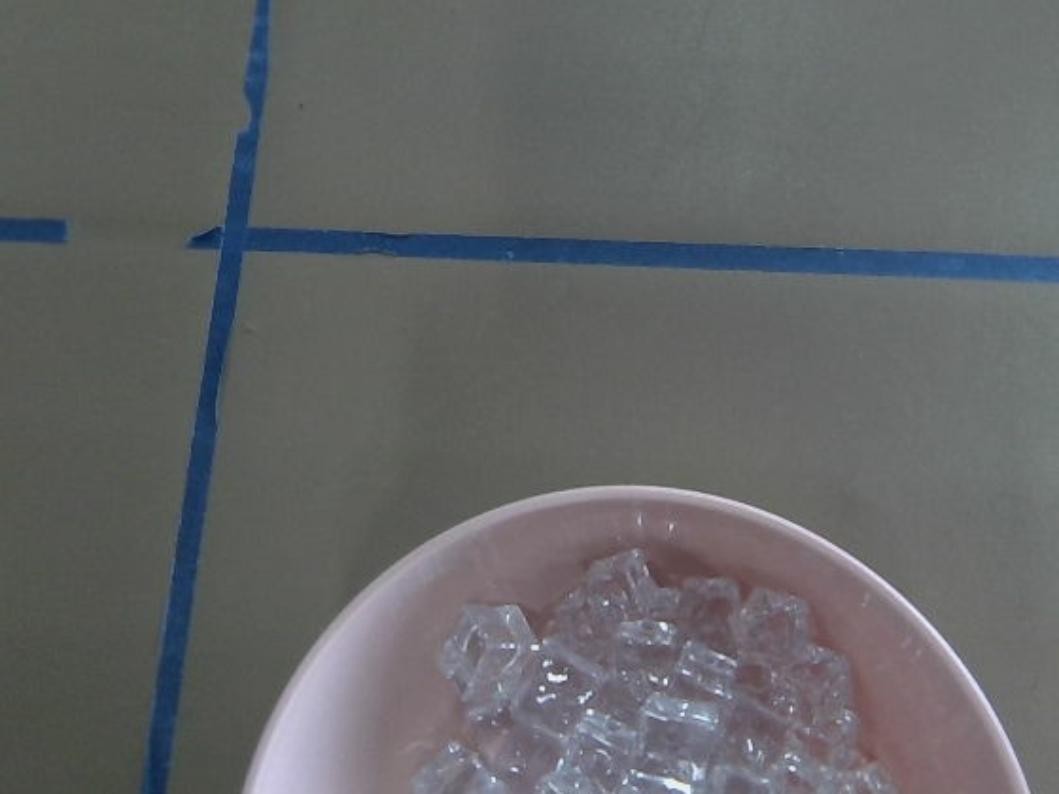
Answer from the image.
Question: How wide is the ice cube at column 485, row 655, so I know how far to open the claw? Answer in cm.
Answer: 2.7 centimeters

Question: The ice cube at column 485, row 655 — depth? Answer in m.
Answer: 0.286 meters

